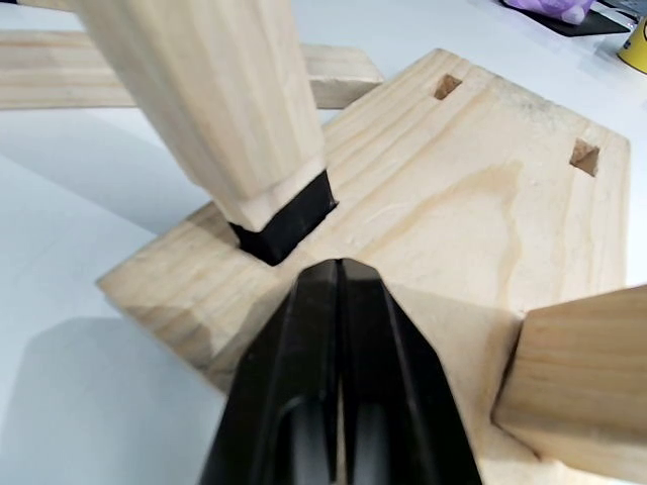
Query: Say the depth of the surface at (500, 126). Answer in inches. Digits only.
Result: 6.1
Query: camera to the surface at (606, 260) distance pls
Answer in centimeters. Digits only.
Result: 12.1
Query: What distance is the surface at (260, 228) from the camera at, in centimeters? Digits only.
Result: 8.7
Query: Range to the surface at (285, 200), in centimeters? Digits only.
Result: 9.6
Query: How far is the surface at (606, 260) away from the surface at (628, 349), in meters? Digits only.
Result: 0.072
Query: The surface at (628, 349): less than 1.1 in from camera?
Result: No.
